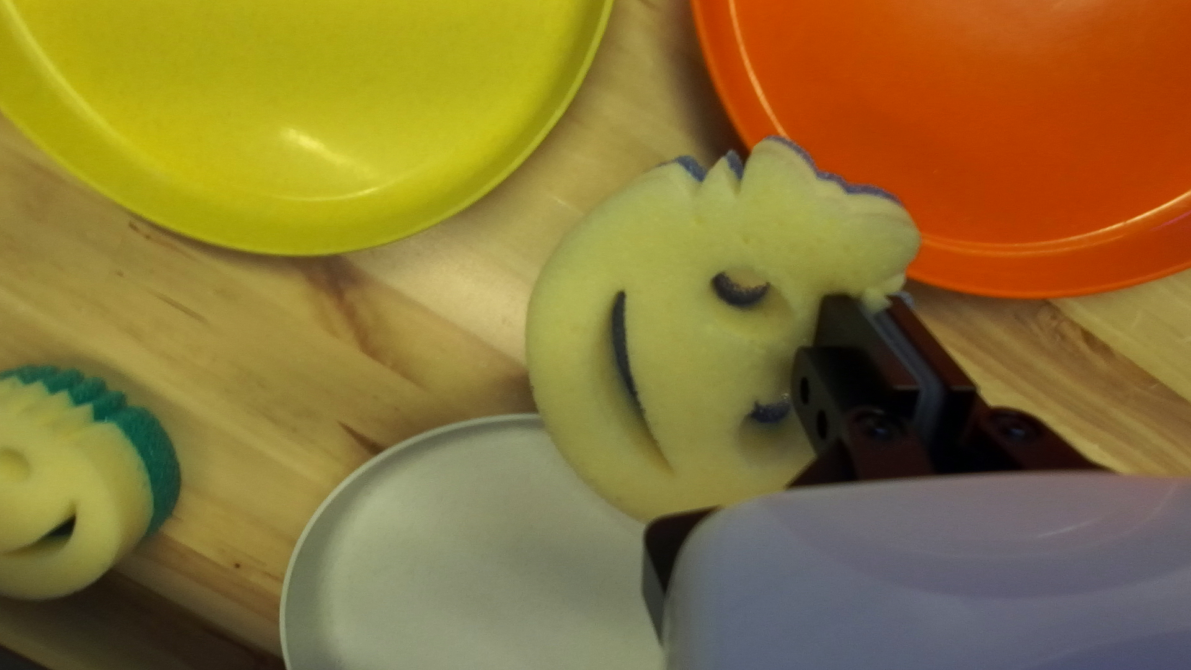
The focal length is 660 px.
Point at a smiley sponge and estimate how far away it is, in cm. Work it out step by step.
Location: (89, 464)
Opposite edges: (89, 378), (89, 583)
Size in pixels = 583 - 378 = 205 px
Physical size ≈ 8.8 cm
Distance from the camera = focal length * physical size / size in pixels = 660 * 8.8 / 205 = 28.3 cm
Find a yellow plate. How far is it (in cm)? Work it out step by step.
Location: (295, 126)
Opposite edges: (21, 127), (550, 127)
Size in pixels = 550 - 21 = 529 px
Physical size ≈ 19.4 cm
Distance from the camera = focal length * physical size / size in pixels = 660 * 19.4 / 529 = 24.2 cm
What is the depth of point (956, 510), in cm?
7.5
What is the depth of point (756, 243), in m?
0.15
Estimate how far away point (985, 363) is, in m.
0.27
